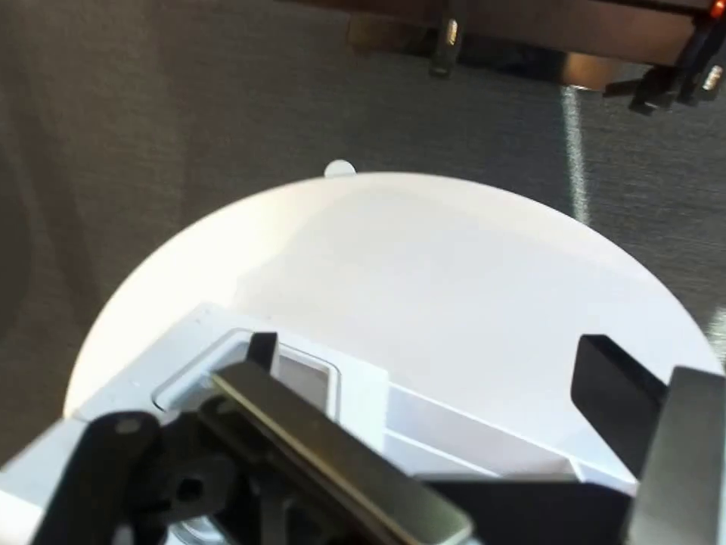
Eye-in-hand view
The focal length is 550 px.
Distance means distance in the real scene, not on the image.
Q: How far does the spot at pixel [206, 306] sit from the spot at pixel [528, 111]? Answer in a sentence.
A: distance from the spot at pixel [528, 111] to the spot at pixel [206, 306] is roughly 1013 millimetres
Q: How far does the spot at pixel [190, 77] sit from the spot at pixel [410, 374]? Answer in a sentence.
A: distance from the spot at pixel [410, 374] to the spot at pixel [190, 77] is roughly 1117 millimetres
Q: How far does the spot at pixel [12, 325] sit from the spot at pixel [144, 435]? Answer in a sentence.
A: distance from the spot at pixel [144, 435] to the spot at pixel [12, 325] is roughly 1974 millimetres
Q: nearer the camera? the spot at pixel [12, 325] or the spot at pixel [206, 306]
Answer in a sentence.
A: Between the spot at pixel [206, 306] and the spot at pixel [12, 325], the nearer to the camera turns out to be the spot at pixel [206, 306].
